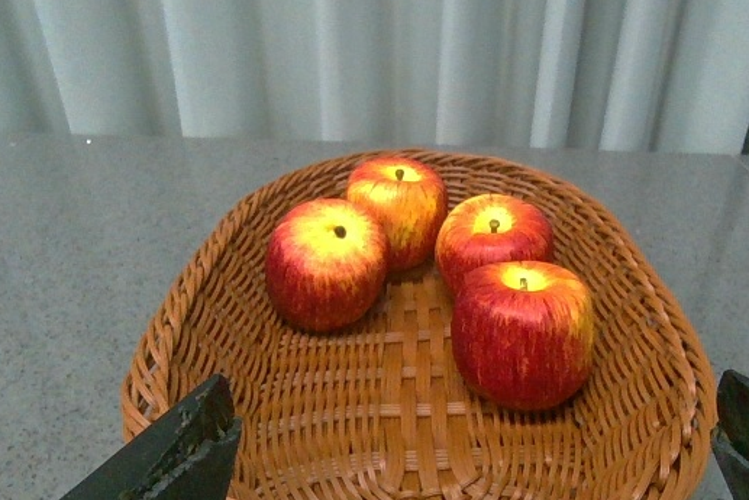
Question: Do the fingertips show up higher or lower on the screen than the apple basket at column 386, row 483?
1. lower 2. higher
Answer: 2

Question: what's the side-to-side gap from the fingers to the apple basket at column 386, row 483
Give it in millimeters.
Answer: 20 mm left

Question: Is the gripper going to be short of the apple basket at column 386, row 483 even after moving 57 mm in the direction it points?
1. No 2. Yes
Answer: 2

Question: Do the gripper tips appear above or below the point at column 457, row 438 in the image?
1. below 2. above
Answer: 2

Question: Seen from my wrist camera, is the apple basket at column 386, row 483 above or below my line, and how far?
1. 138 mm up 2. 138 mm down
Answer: 2

